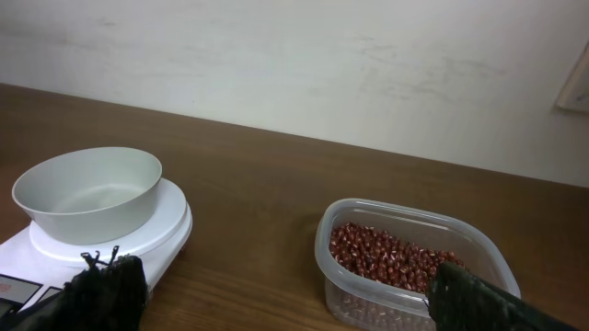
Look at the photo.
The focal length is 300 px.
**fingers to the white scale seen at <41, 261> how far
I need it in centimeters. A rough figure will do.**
My estimate: 29 centimeters.

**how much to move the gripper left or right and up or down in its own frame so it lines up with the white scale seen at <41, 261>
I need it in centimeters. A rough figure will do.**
Go 23 centimeters to the left and 12 centimeters down.

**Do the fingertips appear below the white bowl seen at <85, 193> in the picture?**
Yes.

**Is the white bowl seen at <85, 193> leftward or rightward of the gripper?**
Pretty sure it's left.

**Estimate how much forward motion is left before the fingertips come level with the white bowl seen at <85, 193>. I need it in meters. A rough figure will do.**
0.21 meters ahead.

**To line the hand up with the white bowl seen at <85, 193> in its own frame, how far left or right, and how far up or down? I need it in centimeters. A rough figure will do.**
In the tool frame, pointing the fingers straight at the white bowl seen at <85, 193> calls for a shift of 23 centimeters to the left and 9 centimeters down.

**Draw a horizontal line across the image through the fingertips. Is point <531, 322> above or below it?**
In the image, point <531, 322> is below the fingertips.

